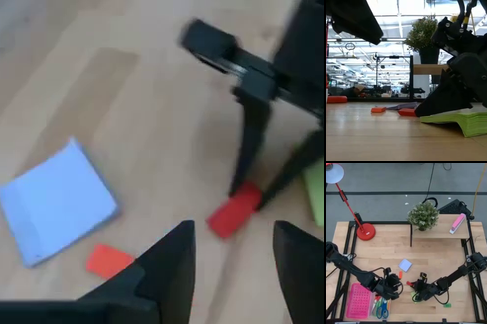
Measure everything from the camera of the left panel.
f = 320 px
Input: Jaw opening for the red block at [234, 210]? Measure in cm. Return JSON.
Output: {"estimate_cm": 2.0}
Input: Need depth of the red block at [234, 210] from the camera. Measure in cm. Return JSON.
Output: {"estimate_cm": 23.7}
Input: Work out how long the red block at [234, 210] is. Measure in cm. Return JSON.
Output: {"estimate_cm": 4.8}
